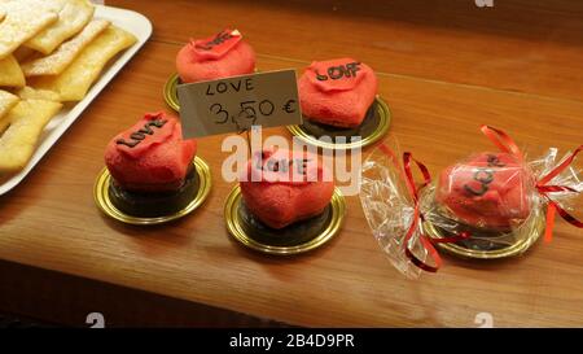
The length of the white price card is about 82 mm.
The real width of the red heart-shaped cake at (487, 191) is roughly 64 mm.
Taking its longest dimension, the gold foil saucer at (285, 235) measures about 82 mm.
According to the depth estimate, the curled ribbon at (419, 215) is 709 mm from the camera.
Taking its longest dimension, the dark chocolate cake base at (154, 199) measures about 62 mm.
